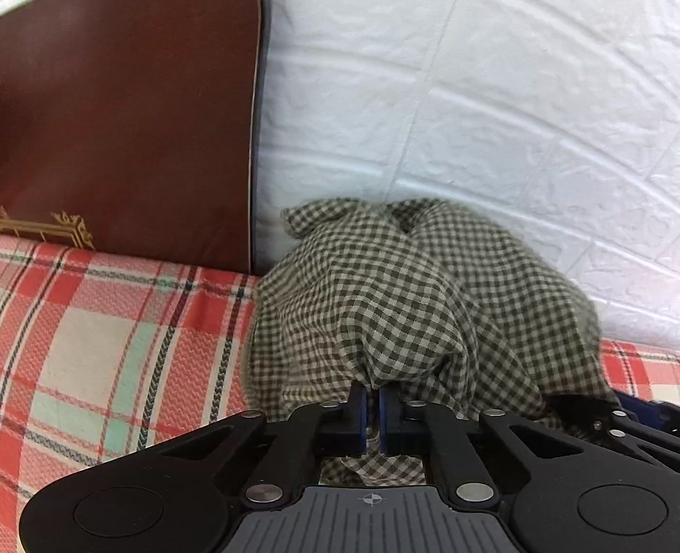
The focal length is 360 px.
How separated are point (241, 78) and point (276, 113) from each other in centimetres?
3.5

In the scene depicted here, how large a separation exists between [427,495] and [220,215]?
0.796 feet

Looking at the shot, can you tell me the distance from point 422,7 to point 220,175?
0.555ft

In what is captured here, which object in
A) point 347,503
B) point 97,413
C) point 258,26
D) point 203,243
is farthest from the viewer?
point 203,243

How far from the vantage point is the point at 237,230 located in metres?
0.266

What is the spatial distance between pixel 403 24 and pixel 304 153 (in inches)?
4.19

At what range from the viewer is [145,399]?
0.222 meters

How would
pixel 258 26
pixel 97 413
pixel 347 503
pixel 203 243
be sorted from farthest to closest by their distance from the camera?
pixel 203 243
pixel 97 413
pixel 258 26
pixel 347 503

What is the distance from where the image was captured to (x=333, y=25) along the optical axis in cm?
16.3

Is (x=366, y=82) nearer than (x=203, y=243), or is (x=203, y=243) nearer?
(x=366, y=82)

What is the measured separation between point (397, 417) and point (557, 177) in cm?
22.8

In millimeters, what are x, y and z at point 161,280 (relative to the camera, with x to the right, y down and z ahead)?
(-155, 1, 285)

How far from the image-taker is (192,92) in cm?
18.9

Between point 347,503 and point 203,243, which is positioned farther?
point 203,243

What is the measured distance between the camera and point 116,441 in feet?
0.650

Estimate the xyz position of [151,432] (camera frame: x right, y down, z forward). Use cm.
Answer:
(-13.4, 10.5, 20.9)

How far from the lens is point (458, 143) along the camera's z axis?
0.225 metres

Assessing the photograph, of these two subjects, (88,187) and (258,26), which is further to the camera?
(88,187)

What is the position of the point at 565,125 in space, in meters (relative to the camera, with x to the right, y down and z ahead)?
(0.153, -0.109, 0.198)

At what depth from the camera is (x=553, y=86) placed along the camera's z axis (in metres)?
0.180

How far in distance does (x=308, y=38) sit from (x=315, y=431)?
195 millimetres

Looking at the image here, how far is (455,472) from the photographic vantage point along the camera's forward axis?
0.205 feet

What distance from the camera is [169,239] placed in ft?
0.919
